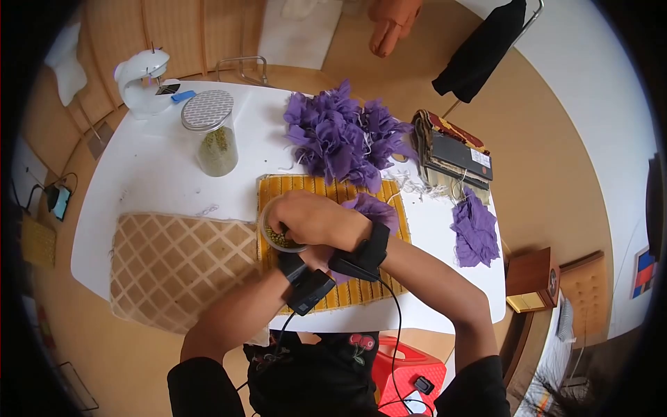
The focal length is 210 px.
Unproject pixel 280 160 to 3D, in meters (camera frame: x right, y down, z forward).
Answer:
(-0.114, -0.094, 0.417)

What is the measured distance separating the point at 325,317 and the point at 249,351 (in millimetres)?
310

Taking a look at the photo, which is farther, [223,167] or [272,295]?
[223,167]

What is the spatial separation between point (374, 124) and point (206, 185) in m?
0.382

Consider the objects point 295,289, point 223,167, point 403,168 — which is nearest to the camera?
point 295,289

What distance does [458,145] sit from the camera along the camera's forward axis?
50.0cm

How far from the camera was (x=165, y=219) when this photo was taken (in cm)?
29.6

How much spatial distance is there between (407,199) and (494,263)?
0.348 m

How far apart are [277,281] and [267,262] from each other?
0.188 feet

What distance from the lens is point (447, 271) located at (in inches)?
9.81

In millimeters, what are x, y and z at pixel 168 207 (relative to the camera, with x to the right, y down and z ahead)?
(-316, 2, 307)

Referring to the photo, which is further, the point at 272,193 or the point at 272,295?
the point at 272,193

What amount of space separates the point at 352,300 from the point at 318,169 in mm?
257

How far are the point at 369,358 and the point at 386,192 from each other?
0.474m

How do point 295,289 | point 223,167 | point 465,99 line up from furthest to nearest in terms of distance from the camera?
point 465,99 → point 223,167 → point 295,289

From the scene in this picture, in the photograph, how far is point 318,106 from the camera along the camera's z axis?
0.424 meters

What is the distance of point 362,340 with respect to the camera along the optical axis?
1.725 feet

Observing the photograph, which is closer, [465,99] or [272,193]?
[272,193]

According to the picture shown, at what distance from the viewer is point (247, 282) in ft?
1.021

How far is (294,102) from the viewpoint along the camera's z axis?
0.389 meters

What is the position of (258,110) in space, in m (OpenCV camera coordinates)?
(-0.186, -0.230, 0.447)

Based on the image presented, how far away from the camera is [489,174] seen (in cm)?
52.5

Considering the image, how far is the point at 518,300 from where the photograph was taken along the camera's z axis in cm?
112.3
